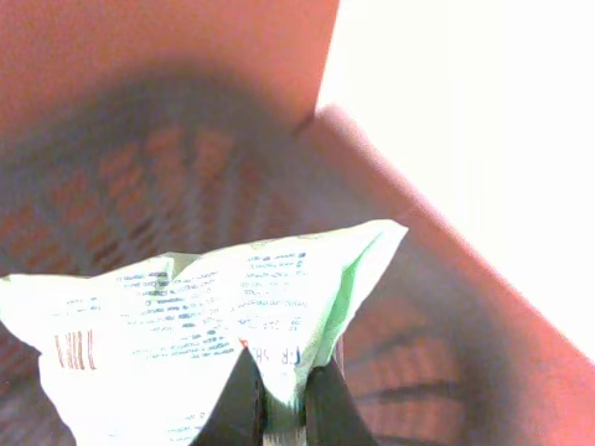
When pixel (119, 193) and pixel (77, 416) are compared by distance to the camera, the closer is pixel (77, 416).
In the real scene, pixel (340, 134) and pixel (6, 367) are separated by 0.534 meters, point to point.
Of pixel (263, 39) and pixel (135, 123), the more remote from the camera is pixel (263, 39).
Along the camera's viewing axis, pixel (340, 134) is 0.666 meters out.
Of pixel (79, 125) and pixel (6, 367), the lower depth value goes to pixel (79, 125).
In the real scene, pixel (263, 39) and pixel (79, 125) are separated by 0.230 meters, point to point.
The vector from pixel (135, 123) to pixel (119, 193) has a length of 0.068 meters.
